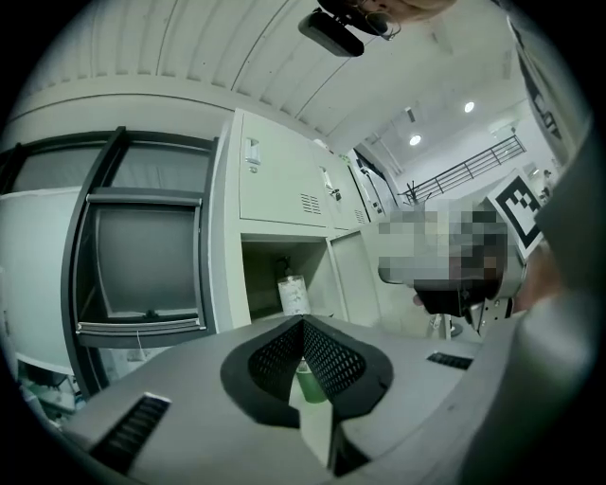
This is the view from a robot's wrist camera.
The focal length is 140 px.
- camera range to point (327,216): 0.437m
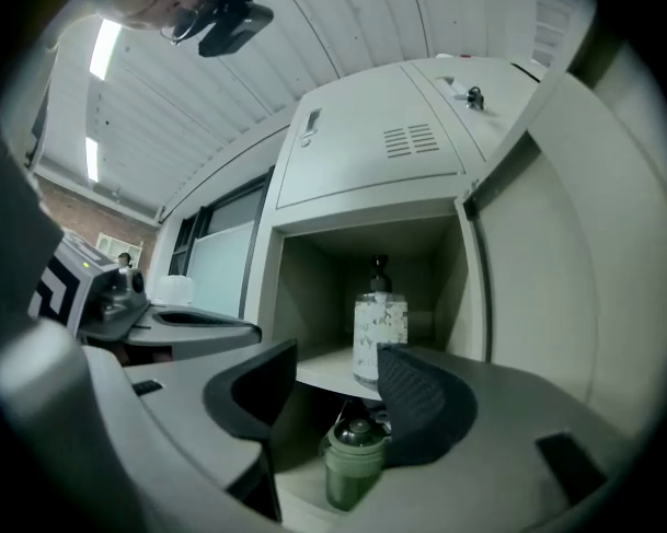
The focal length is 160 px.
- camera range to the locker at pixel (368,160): 0.191m
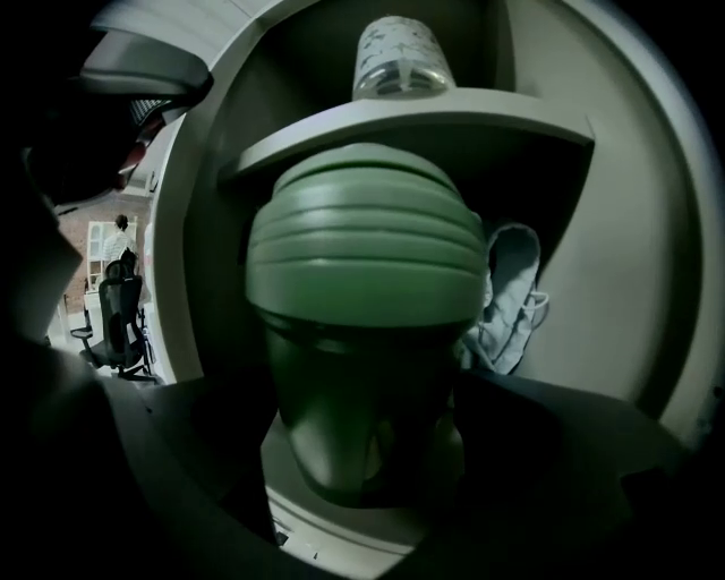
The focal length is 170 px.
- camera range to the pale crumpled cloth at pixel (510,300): 0.125m
